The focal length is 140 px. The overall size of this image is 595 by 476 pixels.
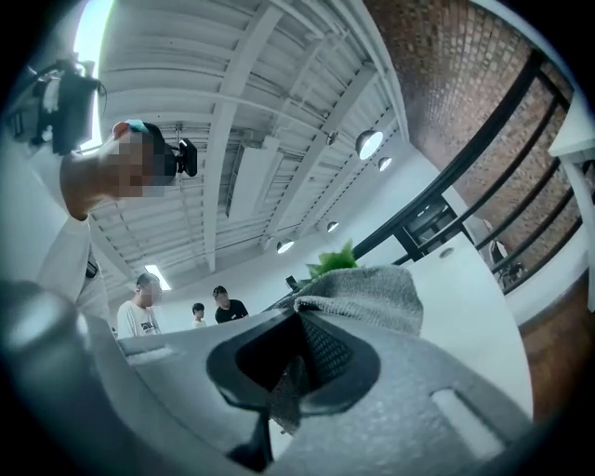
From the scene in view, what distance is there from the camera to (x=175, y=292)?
9.254ft

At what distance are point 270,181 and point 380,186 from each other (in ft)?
14.802

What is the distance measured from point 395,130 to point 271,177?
5.077 metres

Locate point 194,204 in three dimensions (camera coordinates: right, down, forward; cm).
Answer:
(-177.3, -59.4, 202.9)

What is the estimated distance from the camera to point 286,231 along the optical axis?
5.566 m

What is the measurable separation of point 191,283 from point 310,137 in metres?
4.545

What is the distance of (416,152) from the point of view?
138.52 inches

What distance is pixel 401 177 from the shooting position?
13.743 ft

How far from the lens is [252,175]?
1.962 metres

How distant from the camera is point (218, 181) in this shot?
1.722 metres

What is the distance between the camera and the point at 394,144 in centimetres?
391.9

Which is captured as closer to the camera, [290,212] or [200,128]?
[200,128]

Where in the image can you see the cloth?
(372, 298)

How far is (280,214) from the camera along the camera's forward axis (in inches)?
147.59

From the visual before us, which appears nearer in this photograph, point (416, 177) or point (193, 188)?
point (193, 188)

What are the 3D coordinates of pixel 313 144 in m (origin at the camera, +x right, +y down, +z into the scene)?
(0.297, -1.907, 2.511)

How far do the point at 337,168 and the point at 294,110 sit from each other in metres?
2.615

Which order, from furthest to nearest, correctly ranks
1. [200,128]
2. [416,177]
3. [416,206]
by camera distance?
[416,177] > [200,128] > [416,206]
